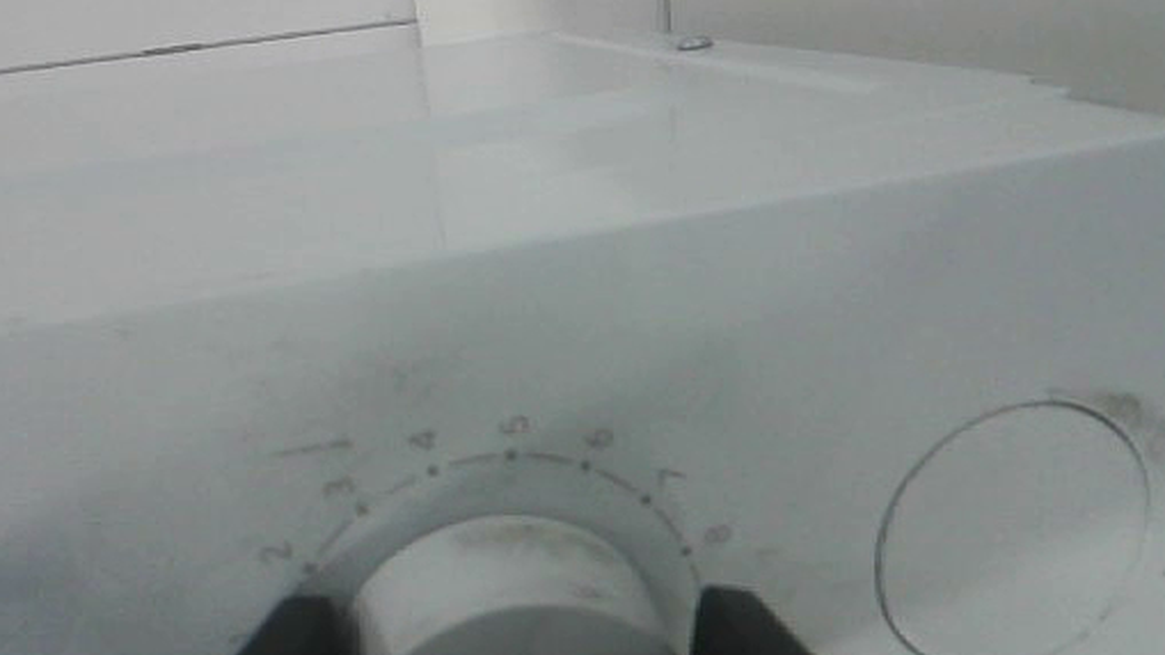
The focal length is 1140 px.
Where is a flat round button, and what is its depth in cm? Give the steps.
Position in the image: (1008, 534)
Endpoints: (904, 645), (1120, 428)
Size in pixels = √((1120 - 904)² + (645 - 428)²) = 306 px
Physical size ≈ 3.6 cm
Depth = focal length × physical size / size in pixels = 1140 × 3.6 / 306 = 13.4 cm
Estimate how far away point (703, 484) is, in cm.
12.6
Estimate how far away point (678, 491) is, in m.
0.125
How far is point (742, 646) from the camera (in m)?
0.104
